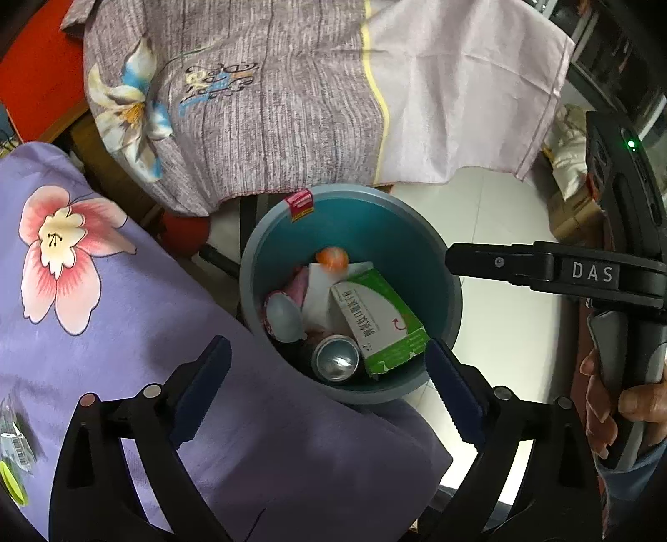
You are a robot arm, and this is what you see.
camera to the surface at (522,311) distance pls about 0.772 metres
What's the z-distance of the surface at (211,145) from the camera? about 0.253 metres
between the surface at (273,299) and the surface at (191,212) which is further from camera the surface at (191,212)
